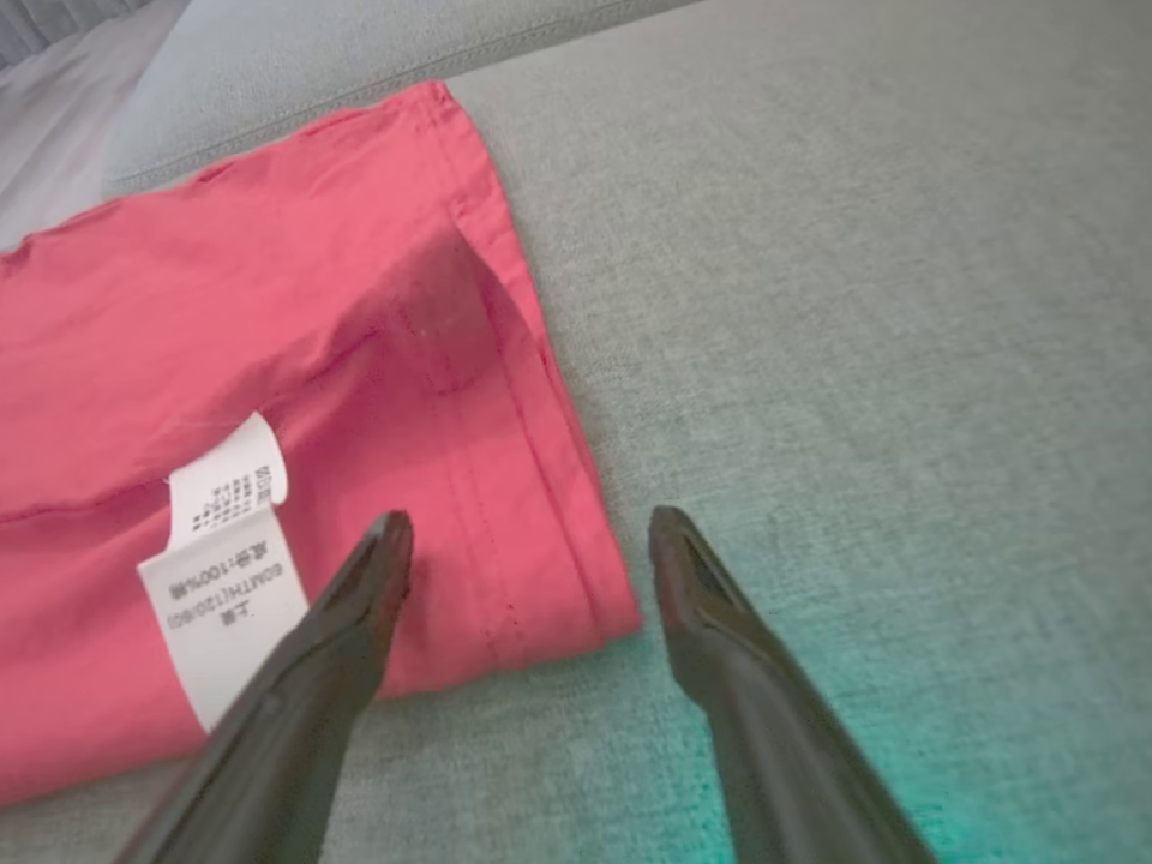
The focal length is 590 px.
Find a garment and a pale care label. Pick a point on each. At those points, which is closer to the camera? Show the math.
Garment: at (304, 292), depth: about 17.3 cm
Pale care label: at (223, 583), depth: about 10.1 cm
Depths: 10.1 < 17.3
Closer to the camera: pale care label
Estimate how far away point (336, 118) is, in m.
0.231
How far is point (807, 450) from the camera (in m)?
0.115
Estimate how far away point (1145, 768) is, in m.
0.080
